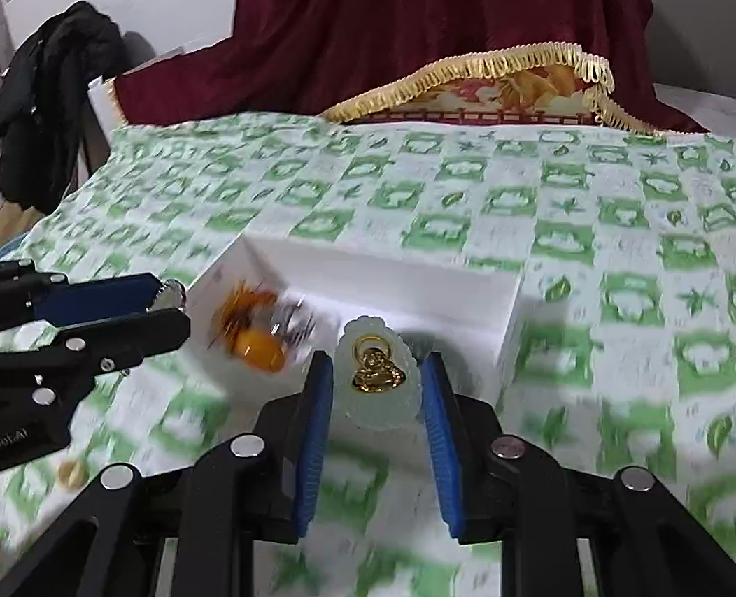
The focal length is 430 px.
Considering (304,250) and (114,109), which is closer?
(304,250)

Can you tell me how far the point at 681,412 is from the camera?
17.1cm

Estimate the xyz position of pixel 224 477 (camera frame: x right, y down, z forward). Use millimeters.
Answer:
(-26, 33, 71)

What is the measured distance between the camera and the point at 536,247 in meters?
0.276

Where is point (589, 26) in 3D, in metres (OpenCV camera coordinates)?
(0.207, -0.248, 0.300)

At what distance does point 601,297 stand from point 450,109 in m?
0.320

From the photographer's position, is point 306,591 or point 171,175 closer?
point 306,591

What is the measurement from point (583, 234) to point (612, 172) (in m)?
0.103

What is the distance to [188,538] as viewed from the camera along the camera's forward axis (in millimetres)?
56

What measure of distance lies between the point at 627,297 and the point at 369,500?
19.0 cm

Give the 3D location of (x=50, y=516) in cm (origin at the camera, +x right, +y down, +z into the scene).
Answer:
(-19.4, 13.9, 18.4)

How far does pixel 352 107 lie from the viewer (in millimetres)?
485

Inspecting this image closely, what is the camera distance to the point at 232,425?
22.4 centimetres

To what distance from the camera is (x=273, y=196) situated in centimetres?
39.8

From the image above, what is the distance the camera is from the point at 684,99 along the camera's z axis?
45.5 cm

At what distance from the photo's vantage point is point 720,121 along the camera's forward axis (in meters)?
0.391

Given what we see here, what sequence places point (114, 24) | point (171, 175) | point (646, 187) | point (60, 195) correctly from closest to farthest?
point (646, 187), point (171, 175), point (114, 24), point (60, 195)

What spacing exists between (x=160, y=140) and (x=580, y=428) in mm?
640

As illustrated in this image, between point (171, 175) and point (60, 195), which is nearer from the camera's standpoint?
point (171, 175)

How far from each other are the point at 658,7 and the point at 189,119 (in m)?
0.780

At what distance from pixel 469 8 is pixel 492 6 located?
2.4 cm

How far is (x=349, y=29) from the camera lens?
0.408m

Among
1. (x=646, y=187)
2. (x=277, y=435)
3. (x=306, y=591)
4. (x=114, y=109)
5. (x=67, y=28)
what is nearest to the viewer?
(x=277, y=435)
